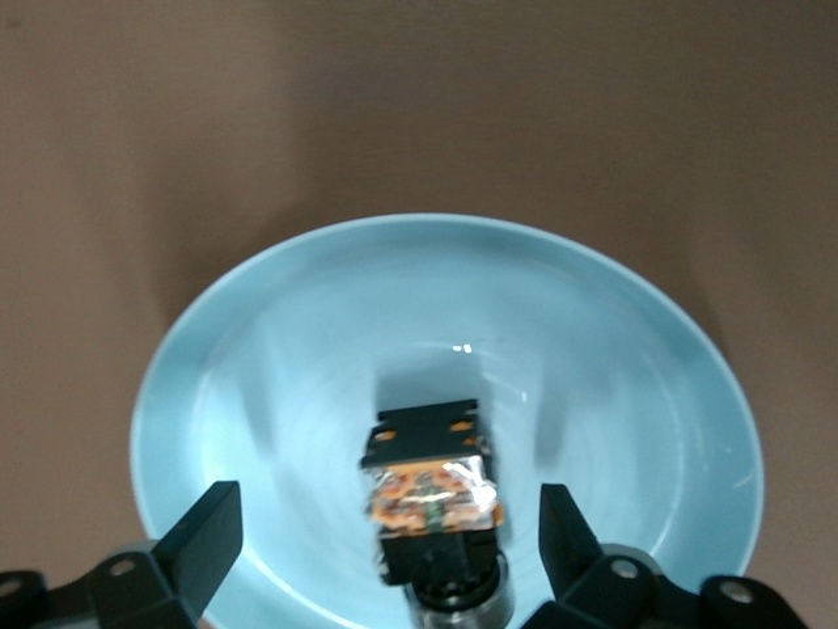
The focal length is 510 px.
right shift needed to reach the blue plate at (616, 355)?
Yes.
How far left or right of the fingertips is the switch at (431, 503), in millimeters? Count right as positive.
+13
